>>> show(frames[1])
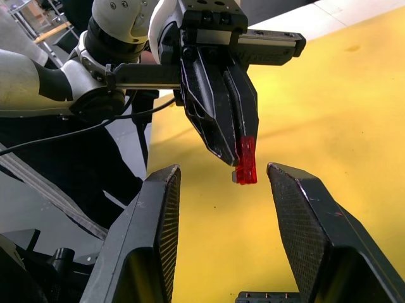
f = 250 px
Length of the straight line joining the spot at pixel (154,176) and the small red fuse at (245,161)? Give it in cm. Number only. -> 4.0
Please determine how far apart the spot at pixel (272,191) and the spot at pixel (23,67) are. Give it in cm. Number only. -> 26.4
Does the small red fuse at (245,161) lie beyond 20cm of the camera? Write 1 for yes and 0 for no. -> 0
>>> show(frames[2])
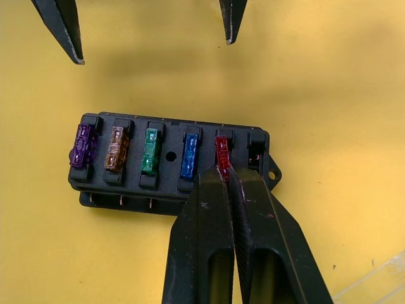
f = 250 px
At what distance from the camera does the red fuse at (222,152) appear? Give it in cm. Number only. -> 10.5
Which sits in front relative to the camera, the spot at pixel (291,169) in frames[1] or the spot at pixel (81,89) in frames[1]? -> spot at pixel (291,169) in frames[1]
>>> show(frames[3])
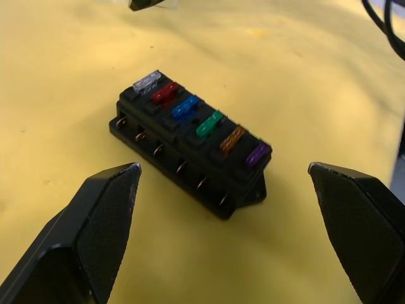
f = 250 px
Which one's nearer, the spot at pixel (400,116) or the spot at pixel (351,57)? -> spot at pixel (400,116)
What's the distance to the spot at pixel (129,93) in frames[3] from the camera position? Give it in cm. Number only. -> 14.8
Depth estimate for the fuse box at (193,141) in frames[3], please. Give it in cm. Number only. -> 13.2
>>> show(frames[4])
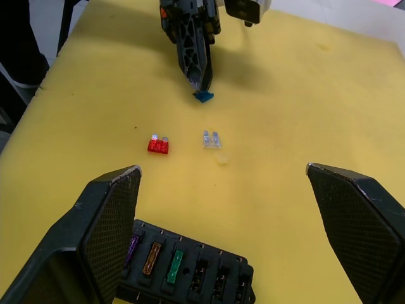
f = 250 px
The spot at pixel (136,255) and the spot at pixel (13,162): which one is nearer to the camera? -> spot at pixel (136,255)
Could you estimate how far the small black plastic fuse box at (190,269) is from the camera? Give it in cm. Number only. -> 16.1
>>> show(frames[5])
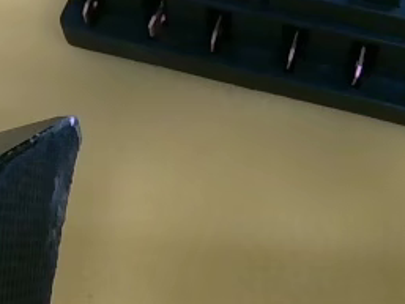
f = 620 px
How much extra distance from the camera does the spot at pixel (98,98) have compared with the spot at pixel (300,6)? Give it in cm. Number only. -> 2.1
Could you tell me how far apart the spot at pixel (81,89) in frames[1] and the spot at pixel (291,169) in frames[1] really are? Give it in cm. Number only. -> 25.6
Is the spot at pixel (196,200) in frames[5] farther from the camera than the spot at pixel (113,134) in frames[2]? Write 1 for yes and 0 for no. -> 1
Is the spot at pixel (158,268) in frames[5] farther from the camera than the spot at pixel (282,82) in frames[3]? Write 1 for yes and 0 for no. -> 0
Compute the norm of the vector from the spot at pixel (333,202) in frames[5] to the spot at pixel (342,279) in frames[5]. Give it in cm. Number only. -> 1.8
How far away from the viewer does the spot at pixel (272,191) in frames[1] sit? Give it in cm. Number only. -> 9.7
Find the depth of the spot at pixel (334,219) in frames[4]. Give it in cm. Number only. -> 8.4
